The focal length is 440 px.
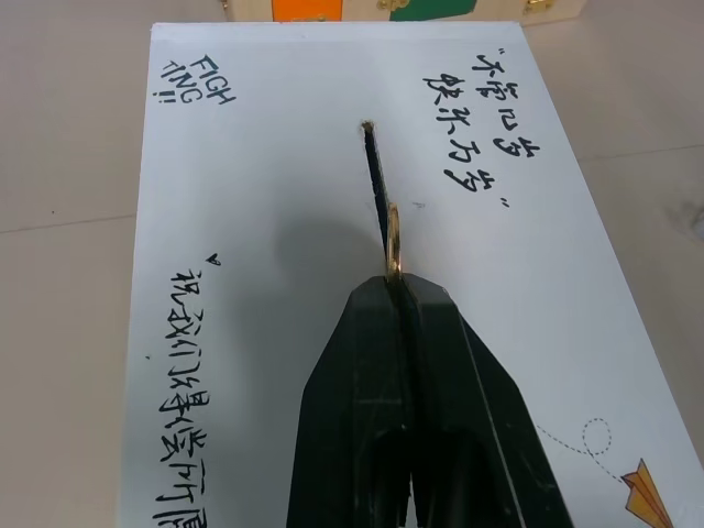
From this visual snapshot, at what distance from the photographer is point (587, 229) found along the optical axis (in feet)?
0.396

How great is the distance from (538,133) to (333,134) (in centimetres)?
6.4

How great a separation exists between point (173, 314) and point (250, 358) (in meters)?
0.021

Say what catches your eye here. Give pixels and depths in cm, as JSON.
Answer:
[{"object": "gold coin", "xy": [393, 239], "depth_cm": 11.0}]

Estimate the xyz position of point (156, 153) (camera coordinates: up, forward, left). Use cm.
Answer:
(3.1, 12.1, 5.5)

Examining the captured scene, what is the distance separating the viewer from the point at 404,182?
122mm

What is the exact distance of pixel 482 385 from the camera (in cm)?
6.5

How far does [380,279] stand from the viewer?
99mm

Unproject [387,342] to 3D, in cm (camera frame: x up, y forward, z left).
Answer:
(-1.3, 7.0, -0.6)

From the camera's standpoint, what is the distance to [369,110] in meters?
0.132

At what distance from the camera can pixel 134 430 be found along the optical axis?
0.090 metres

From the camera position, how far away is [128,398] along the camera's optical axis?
93 mm

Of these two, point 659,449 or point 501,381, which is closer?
point 501,381

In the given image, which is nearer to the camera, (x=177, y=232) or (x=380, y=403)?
(x=380, y=403)

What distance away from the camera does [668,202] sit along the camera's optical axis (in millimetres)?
306

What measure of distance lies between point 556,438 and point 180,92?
138mm

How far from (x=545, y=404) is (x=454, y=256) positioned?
41mm

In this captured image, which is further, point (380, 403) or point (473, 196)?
point (473, 196)
